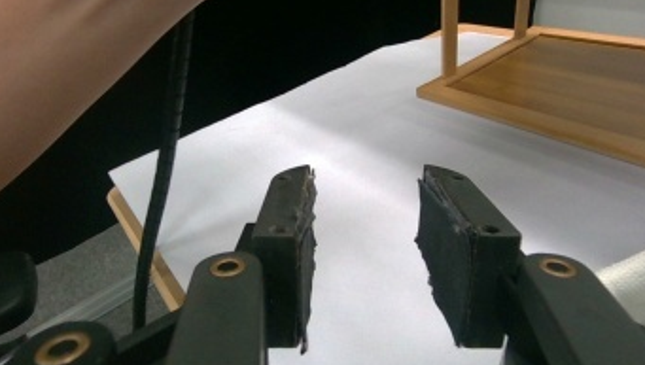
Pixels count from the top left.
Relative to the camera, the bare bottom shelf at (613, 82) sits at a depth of 38.6 centimetres.
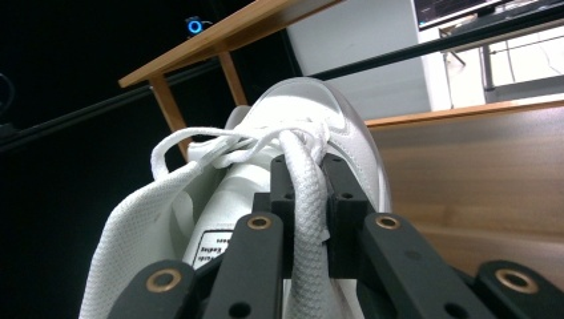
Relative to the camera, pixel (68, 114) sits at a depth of 107.2 centimetres.
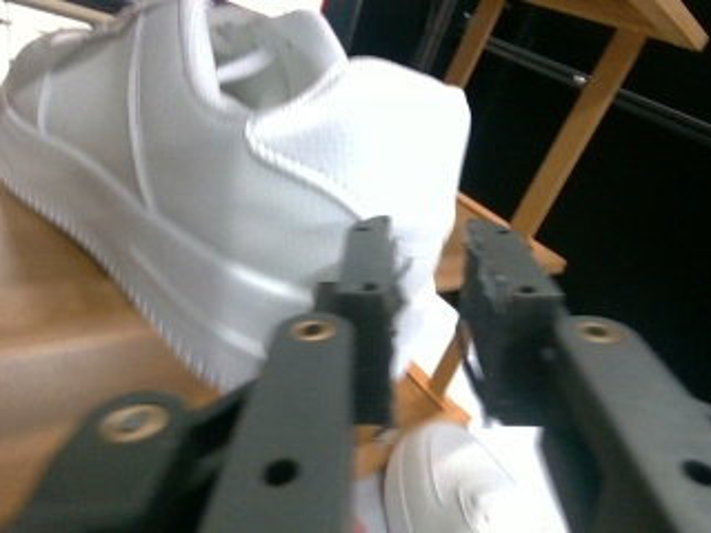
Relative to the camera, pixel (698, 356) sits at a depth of 99.4 centimetres.
